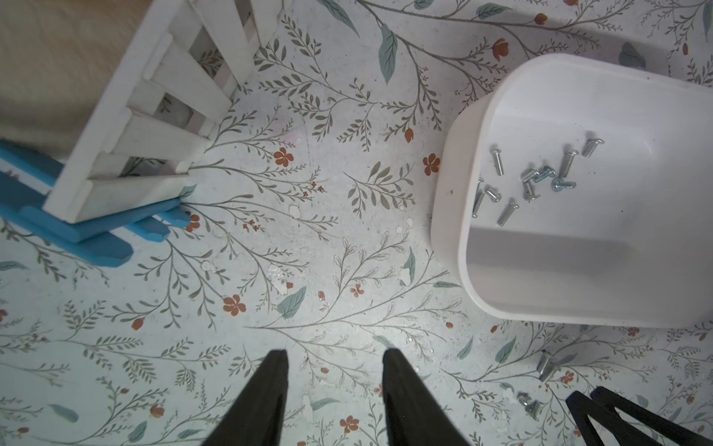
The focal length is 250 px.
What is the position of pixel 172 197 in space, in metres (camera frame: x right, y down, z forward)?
(-0.125, -0.017, 0.187)

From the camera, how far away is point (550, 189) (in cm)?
23.2

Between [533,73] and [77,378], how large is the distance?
40.8 cm

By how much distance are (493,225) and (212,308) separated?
260 millimetres

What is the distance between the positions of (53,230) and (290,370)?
0.195 meters

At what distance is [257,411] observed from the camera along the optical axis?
0.065 m

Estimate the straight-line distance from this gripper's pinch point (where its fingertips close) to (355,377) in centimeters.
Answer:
17.2

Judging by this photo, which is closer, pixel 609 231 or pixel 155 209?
pixel 155 209

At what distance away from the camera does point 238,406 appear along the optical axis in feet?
0.224

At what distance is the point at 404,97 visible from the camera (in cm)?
20.8

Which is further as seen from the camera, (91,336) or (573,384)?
(573,384)

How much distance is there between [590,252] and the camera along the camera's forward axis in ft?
0.804

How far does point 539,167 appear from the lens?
0.227 metres

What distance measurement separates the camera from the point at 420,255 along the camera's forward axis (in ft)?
0.757

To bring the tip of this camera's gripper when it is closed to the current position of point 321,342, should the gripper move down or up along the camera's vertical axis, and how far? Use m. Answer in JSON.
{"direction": "down", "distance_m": 0.053}

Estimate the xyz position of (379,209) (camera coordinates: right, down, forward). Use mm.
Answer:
(34, -10, 220)

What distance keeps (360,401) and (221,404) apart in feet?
0.426

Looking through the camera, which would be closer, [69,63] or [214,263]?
[69,63]

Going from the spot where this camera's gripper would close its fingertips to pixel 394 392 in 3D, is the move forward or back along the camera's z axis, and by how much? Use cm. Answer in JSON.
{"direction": "back", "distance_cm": 1.8}

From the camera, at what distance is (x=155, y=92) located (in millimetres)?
108

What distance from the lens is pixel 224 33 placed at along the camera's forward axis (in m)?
0.126

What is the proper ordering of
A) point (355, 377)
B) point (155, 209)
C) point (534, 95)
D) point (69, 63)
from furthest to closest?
point (355, 377) → point (534, 95) → point (155, 209) → point (69, 63)

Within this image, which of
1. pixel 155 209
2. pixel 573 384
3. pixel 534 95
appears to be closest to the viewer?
pixel 155 209

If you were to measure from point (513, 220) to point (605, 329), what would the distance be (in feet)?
0.548

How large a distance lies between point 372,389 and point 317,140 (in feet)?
0.741

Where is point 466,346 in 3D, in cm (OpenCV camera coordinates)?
(12.7, 11.6, 25.0)

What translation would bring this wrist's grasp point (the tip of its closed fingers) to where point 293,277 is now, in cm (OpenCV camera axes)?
(-4.1, -0.6, 12.4)
